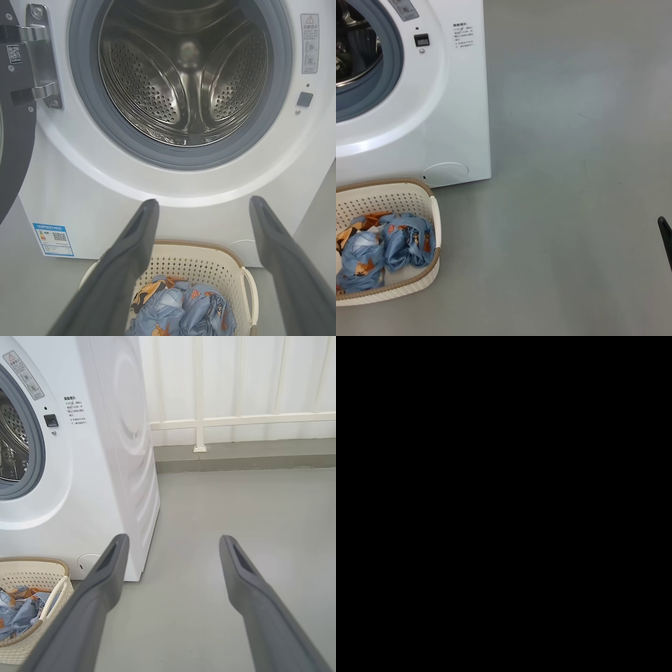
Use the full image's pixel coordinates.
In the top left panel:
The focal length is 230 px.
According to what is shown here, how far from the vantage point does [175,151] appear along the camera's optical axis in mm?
394

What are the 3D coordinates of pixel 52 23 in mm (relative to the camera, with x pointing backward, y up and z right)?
(-290, 174, -137)

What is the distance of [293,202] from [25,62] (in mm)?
449

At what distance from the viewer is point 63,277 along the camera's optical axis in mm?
510

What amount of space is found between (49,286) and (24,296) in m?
0.04

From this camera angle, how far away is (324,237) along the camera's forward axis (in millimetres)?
629

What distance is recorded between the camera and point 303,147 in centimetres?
33.8

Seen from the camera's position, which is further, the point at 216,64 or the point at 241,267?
the point at 216,64

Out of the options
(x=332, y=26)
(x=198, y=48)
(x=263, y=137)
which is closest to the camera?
(x=332, y=26)

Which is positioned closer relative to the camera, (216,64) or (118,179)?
(118,179)

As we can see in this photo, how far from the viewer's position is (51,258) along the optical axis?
0.54 metres

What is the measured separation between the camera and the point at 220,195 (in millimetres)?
412

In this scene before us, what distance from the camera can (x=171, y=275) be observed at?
0.48m

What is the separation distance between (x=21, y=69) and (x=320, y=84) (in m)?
0.38

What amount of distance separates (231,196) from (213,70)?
13.78 inches

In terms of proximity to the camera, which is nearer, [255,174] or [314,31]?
[314,31]

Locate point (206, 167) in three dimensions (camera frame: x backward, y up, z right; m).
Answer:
(-0.390, 0.001, 0.065)

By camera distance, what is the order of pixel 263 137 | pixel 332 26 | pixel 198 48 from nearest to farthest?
1. pixel 332 26
2. pixel 263 137
3. pixel 198 48

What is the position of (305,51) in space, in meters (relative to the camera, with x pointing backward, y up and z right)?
(-0.277, 0.158, 0.184)

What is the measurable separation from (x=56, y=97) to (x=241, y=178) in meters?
0.31

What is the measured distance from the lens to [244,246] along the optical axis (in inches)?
18.57

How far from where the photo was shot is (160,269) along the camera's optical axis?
471mm
